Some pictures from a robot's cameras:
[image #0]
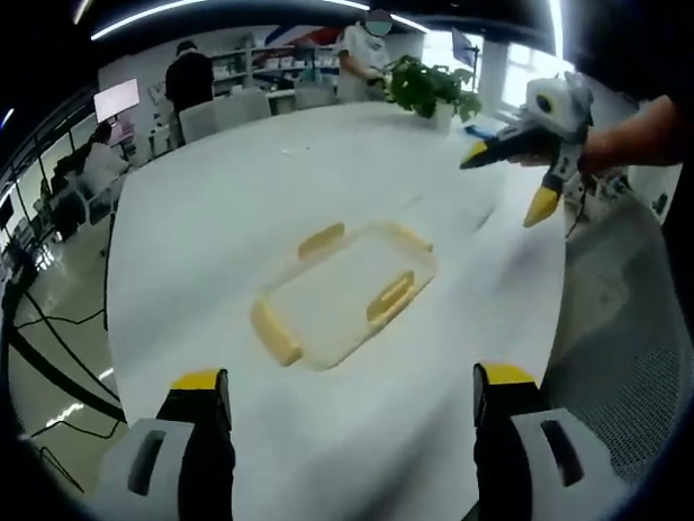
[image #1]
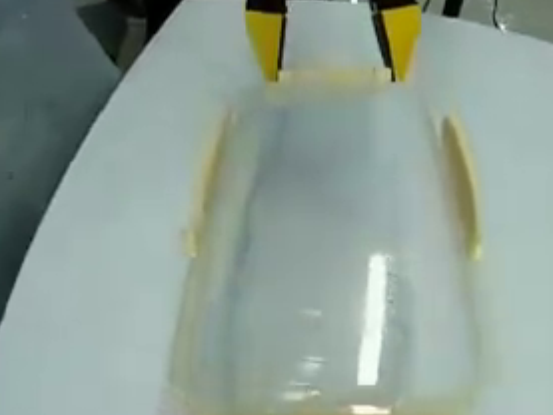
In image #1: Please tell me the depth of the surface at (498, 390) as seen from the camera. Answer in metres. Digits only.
0.217
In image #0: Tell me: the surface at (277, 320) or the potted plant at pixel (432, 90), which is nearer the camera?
surface at (277, 320)
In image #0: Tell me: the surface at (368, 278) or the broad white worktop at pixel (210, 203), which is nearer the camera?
surface at (368, 278)
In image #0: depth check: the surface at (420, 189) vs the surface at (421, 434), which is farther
surface at (420, 189)
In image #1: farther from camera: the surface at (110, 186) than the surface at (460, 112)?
No.
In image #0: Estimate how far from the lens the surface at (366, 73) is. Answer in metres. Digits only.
1.251
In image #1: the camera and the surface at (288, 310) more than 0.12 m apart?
Yes.
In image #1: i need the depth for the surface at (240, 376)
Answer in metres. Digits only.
0.171
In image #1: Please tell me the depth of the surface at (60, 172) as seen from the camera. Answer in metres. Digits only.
0.354
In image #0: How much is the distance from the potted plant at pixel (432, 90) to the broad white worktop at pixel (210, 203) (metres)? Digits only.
0.798
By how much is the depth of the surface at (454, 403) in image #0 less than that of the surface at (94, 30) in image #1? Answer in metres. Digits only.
0.891
